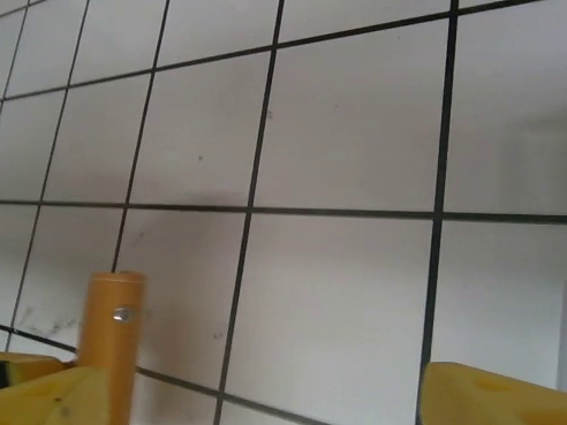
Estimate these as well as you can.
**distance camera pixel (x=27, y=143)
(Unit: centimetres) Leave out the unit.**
37.9

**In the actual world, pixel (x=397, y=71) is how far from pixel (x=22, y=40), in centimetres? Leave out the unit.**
37.7

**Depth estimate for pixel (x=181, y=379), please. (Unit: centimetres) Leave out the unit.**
24.8

